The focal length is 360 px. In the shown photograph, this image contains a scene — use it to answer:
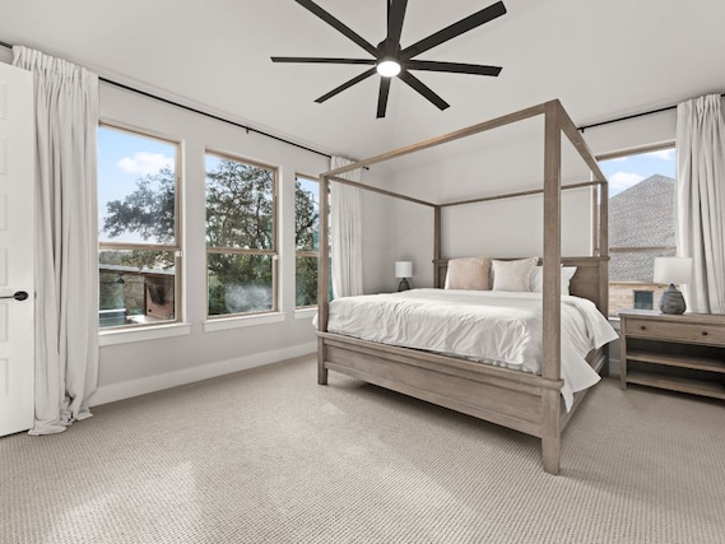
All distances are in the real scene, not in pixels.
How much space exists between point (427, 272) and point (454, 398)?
306cm

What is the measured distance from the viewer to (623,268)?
3700 mm

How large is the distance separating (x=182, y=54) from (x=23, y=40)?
0.98 metres

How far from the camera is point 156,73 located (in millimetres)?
3088

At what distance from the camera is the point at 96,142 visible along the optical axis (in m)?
2.88

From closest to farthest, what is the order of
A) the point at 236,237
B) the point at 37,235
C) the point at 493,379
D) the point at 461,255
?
the point at 493,379 → the point at 37,235 → the point at 236,237 → the point at 461,255

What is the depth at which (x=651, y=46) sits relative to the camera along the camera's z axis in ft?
9.67

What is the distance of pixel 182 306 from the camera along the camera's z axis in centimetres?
352

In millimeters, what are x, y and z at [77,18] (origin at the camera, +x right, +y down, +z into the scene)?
(-1957, -1746, 2584)

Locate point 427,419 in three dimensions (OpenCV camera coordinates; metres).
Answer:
(0.47, 1.07, 2.59)

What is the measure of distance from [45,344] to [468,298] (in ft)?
10.5

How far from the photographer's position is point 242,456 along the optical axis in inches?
83.5

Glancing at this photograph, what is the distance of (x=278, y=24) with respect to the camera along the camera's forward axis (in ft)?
10.2

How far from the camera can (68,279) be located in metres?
2.71

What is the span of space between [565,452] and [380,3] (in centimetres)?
362

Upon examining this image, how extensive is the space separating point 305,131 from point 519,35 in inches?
94.6

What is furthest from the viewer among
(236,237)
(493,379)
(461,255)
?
(461,255)

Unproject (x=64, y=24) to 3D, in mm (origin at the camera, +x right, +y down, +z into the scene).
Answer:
(-2039, -1698, 2582)

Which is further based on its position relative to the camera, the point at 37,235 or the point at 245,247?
the point at 245,247

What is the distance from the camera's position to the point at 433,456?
208 centimetres

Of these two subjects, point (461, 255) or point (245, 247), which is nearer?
point (245, 247)

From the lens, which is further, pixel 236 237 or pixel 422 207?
pixel 422 207

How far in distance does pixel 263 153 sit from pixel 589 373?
12.1ft
